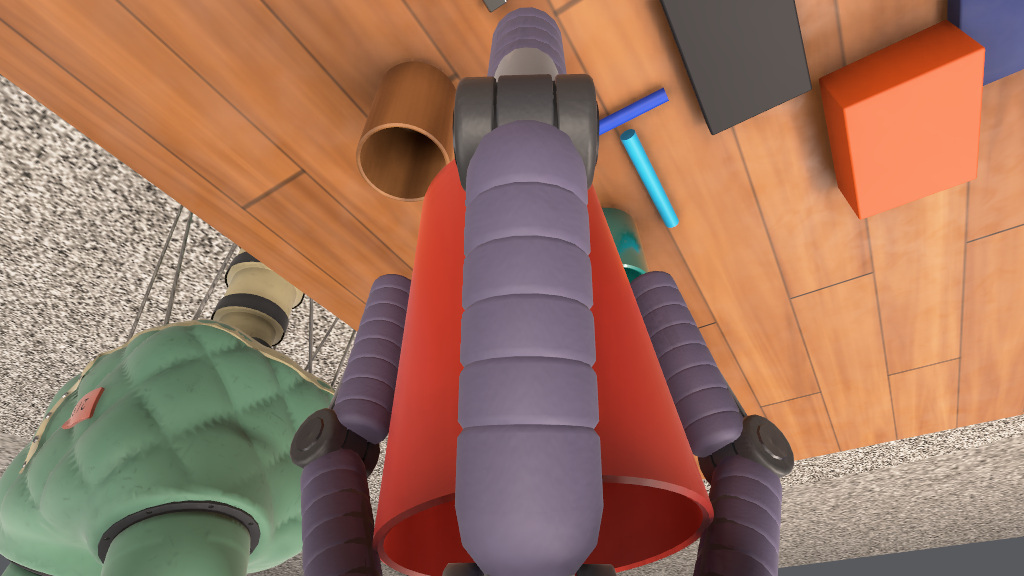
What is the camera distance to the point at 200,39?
0.406 meters

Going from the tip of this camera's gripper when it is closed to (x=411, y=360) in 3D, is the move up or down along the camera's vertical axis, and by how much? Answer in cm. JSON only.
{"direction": "down", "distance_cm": 2.7}

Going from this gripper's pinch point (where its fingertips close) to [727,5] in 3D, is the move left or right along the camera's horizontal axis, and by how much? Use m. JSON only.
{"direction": "right", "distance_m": 0.147}

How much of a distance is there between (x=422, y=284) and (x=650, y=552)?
8.1cm

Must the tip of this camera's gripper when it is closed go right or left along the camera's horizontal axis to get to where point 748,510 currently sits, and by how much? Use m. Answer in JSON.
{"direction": "right", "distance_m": 0.041}

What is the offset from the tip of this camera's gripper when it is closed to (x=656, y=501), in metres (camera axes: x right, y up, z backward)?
(0.029, -0.061, 0.012)

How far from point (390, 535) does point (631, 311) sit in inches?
2.71

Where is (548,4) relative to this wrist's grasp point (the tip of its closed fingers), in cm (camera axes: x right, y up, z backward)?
(2.2, 19.8, -25.4)

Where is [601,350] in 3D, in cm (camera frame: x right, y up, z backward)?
(1.7, -1.2, -9.8)

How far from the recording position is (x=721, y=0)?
1.194ft

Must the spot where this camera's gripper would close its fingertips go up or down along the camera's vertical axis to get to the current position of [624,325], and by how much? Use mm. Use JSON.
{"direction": "down", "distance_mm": 20}

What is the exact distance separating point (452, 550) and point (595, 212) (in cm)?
9.1

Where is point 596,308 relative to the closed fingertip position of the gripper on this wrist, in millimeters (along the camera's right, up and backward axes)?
(13, -16, 25)

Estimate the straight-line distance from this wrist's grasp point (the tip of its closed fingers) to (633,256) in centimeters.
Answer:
36.7

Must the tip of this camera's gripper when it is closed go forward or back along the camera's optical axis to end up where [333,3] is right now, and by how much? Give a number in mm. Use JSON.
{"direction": "forward", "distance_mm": 254}

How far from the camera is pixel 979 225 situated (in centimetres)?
54.8

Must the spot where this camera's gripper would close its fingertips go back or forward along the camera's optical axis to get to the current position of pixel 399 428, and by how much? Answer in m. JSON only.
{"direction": "back", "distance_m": 0.032}

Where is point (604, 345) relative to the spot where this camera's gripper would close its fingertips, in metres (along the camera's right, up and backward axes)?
(0.013, -0.023, 0.032)

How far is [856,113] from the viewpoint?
1.304 feet

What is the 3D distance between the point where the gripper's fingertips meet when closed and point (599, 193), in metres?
0.402
